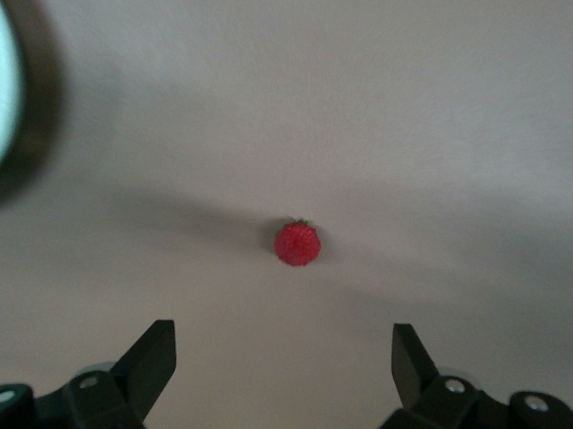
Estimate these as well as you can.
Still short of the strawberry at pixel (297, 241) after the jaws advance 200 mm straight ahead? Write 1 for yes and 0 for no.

0

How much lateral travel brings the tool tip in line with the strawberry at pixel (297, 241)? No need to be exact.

3 mm to the right.

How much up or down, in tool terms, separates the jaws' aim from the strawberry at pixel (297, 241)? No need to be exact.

30 mm up.

